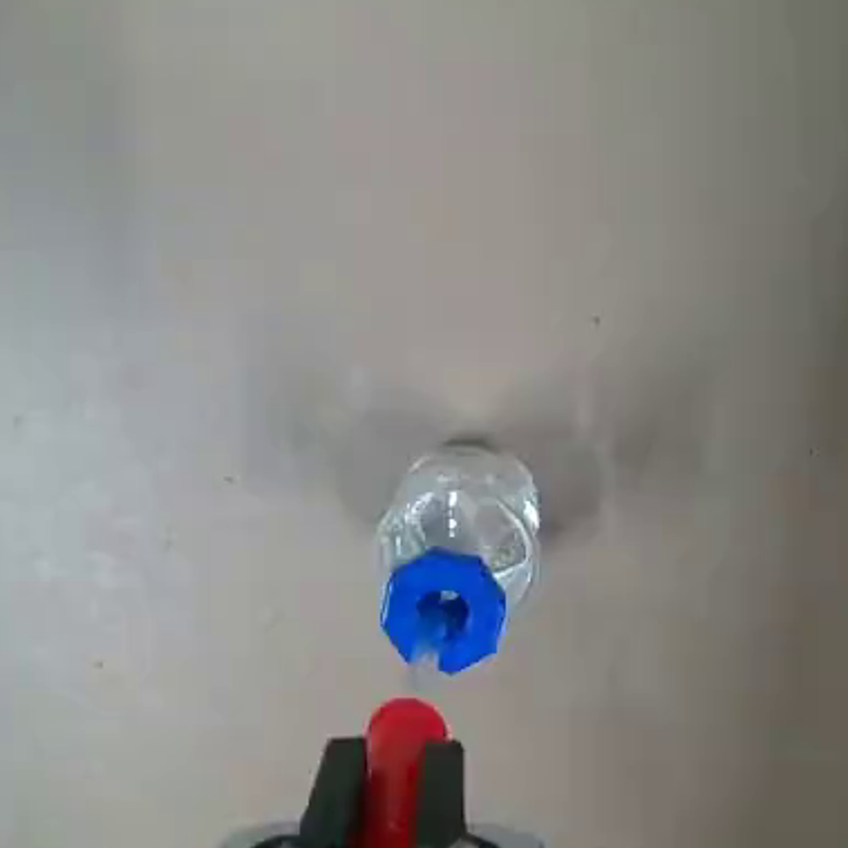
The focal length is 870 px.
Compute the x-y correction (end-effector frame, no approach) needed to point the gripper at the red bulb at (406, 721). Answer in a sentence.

Lining up the fingers on the red bulb at (406, 721) means moving them 0.001 metres right and 0.010 metres up.

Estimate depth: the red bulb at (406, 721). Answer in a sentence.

From the viewpoint of this photo, the red bulb at (406, 721) is 0.157 metres away.

